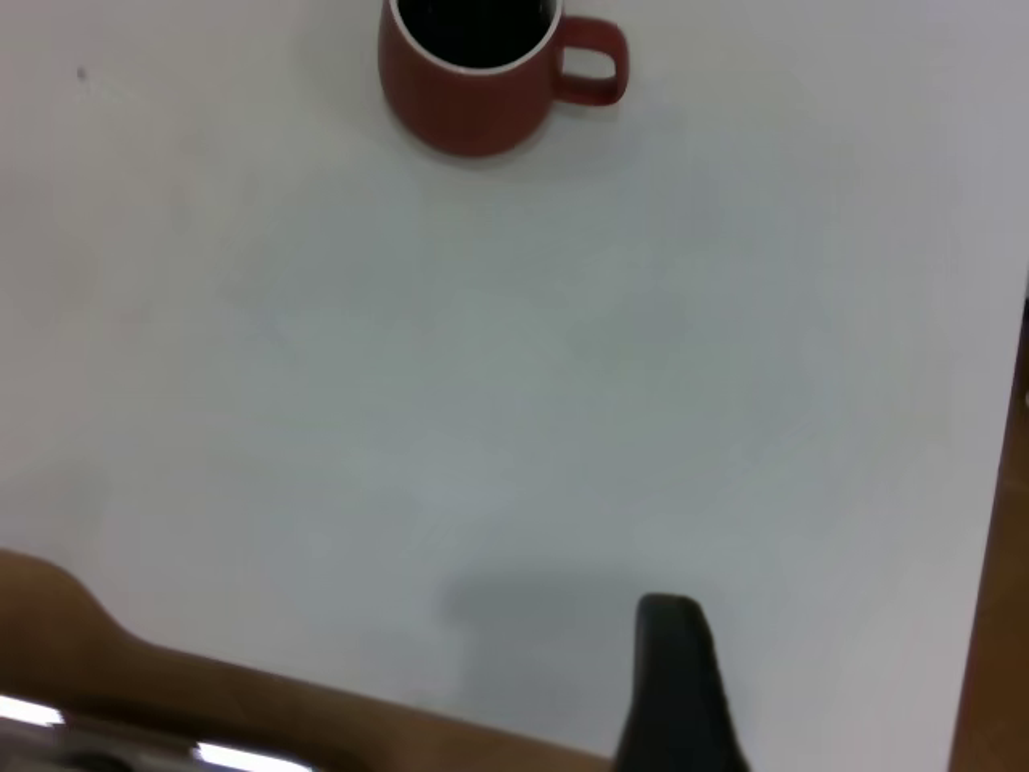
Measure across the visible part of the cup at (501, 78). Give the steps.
True span: about 12.8 cm
Edges: (380, 78), (627, 78)
Apparent span = 627 - 380 = 247 px
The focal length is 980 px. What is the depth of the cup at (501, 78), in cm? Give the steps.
Distance from the camera = focal length * true span / apparent span = 980 * 12.8 / 247 = 50.8 cm
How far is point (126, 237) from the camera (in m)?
0.51
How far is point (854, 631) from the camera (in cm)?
51.1
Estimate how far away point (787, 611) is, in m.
0.51
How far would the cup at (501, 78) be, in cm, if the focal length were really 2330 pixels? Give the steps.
Distance from the camera = focal length * true span / apparent span = 2330 * 12.8 / 247 = 120.7 cm
